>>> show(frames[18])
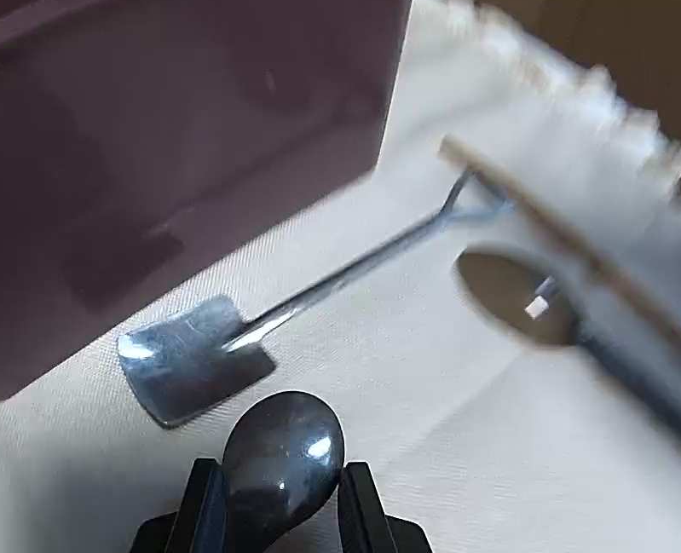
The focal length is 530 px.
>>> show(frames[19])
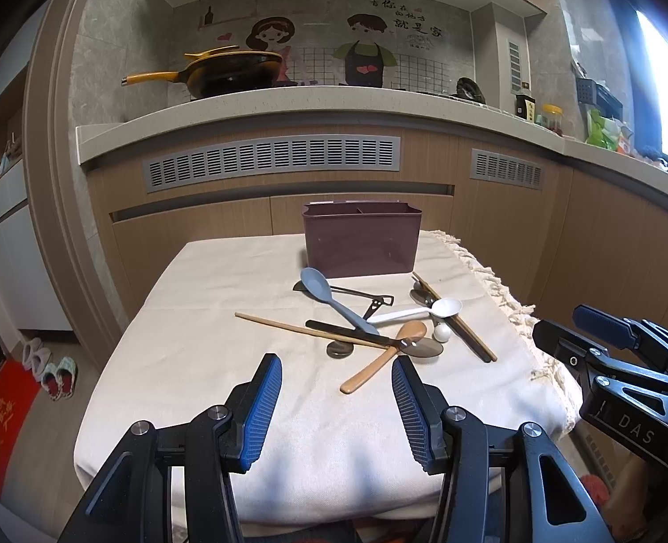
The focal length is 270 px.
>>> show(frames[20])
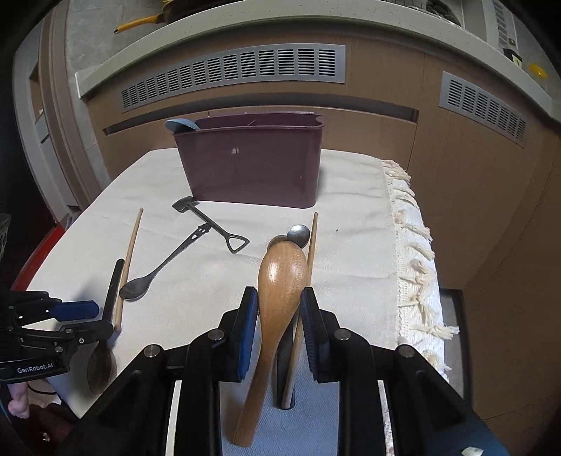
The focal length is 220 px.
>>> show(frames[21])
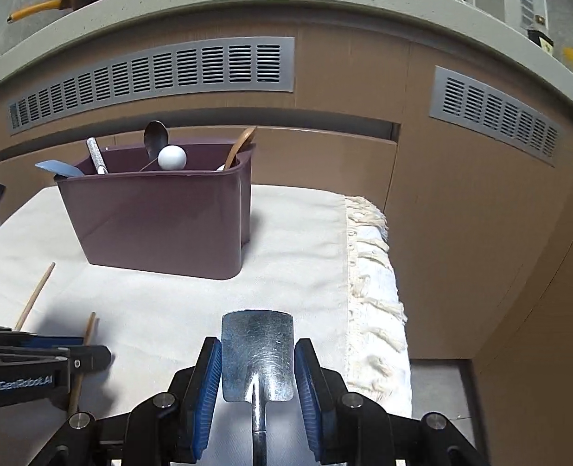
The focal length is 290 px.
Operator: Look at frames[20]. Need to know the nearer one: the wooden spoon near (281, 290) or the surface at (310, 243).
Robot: wooden spoon near (281, 290)
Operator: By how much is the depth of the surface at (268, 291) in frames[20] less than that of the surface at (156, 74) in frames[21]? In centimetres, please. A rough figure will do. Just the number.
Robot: 21
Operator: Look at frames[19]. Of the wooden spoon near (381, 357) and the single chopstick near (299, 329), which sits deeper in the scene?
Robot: single chopstick
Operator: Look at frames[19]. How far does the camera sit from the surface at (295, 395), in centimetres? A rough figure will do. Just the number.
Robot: 24
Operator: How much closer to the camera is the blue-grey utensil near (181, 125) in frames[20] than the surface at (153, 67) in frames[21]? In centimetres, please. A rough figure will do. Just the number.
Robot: 12
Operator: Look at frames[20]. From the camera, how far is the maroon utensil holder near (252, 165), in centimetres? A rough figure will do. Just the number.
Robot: 24
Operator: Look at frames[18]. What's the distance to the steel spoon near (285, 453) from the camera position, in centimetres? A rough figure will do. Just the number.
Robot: 11
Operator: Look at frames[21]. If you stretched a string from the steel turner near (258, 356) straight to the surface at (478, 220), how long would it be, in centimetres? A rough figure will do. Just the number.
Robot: 47
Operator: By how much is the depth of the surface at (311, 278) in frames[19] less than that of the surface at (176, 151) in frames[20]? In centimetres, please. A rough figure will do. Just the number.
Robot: 7
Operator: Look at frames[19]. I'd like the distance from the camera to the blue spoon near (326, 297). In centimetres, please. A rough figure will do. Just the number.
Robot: 38
